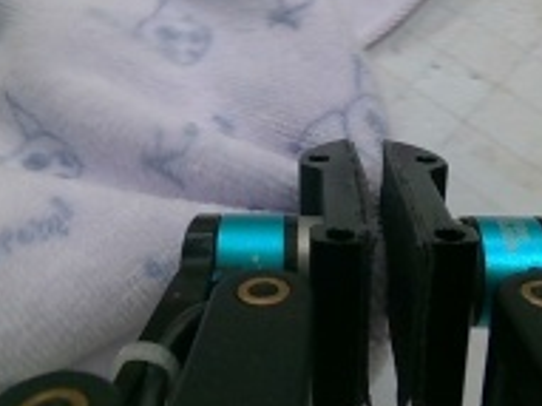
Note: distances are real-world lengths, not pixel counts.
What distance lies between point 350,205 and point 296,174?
0.028 m

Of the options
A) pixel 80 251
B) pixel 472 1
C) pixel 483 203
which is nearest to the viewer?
pixel 80 251

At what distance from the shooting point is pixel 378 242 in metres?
0.105

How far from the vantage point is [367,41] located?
22.2 centimetres

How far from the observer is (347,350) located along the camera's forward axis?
0.085 meters

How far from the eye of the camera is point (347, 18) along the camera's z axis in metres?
0.227

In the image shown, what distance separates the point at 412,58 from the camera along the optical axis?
21.9 centimetres

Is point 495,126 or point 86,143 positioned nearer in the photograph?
point 86,143

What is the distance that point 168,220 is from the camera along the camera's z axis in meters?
0.105

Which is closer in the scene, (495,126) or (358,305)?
(358,305)

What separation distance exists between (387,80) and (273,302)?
0.160m

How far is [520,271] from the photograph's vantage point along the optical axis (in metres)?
0.075

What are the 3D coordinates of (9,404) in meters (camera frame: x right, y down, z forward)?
(-0.024, 0.018, 0.059)

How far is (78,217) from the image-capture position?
104 millimetres

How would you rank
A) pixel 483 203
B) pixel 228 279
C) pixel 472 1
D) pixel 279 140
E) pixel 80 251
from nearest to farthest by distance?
1. pixel 228 279
2. pixel 80 251
3. pixel 279 140
4. pixel 483 203
5. pixel 472 1

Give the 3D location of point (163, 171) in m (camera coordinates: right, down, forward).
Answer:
(-0.019, -0.006, 0.112)

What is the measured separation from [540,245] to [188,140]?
0.062 metres

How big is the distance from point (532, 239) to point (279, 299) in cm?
3.7

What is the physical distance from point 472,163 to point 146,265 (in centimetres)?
13.0

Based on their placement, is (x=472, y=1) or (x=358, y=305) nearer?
(x=358, y=305)

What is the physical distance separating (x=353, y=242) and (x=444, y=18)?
6.79 inches

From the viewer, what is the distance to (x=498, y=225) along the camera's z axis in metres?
0.086

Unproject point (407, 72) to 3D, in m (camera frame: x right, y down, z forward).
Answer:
(0.049, -0.047, 0.216)
